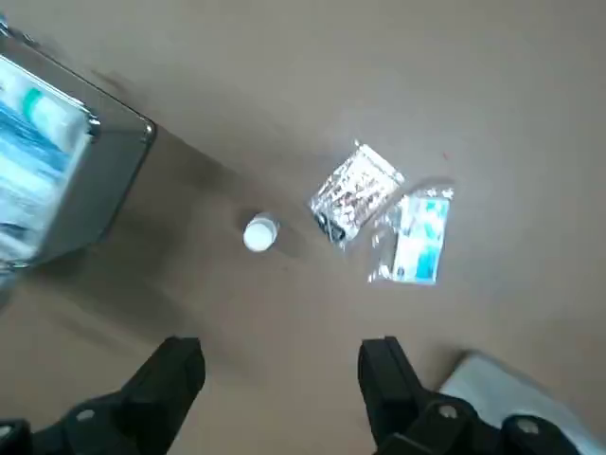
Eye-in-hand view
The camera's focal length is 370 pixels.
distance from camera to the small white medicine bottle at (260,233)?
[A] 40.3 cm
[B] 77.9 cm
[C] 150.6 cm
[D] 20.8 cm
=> [A]
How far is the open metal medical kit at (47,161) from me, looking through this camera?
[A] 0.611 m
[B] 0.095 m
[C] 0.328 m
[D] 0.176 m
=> [C]
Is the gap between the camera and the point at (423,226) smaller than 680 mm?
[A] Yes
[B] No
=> [A]
